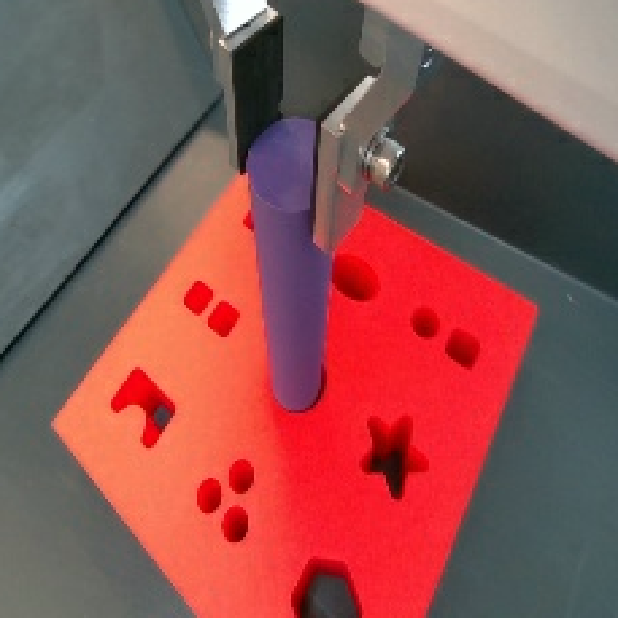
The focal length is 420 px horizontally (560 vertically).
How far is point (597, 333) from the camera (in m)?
0.304
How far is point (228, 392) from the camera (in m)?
0.269
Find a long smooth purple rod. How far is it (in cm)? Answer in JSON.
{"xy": [292, 271], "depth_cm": 16.4}
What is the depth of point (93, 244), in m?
0.401
